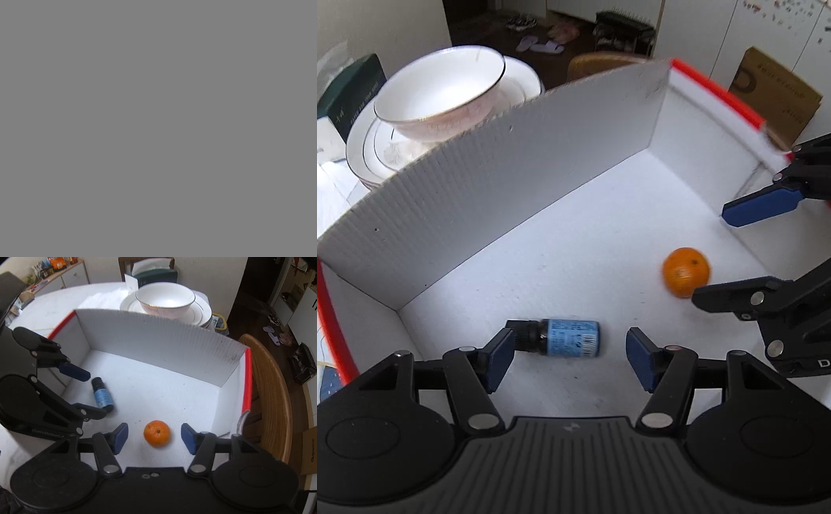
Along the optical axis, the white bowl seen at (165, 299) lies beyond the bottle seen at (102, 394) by 5 centimetres.
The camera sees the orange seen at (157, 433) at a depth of 19 centimetres.
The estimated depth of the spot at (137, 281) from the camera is 32 centimetres.
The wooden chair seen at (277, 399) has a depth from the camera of 22 centimetres.
